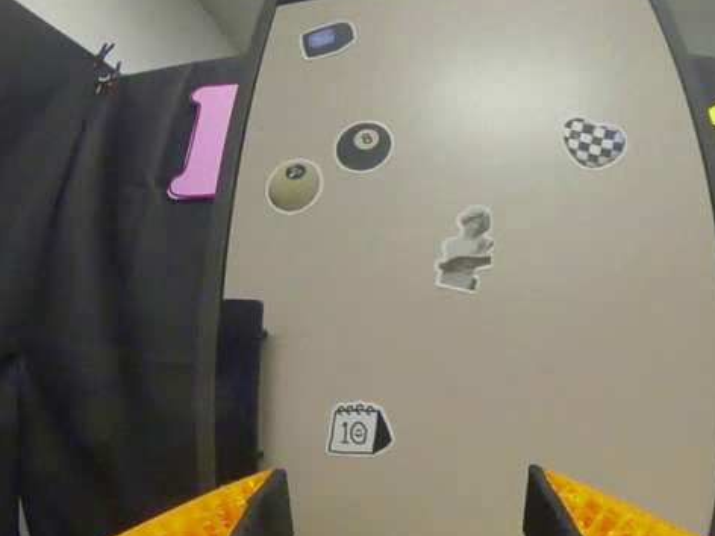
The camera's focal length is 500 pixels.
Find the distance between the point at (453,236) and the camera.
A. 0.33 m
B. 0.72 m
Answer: A
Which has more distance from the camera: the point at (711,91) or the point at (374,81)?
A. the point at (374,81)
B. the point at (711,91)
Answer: B
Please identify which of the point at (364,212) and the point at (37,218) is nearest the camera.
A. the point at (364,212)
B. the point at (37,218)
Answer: A
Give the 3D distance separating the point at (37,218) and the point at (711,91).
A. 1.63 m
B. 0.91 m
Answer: A
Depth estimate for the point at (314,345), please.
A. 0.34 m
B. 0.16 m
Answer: A
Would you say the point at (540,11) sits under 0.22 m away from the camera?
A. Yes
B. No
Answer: B
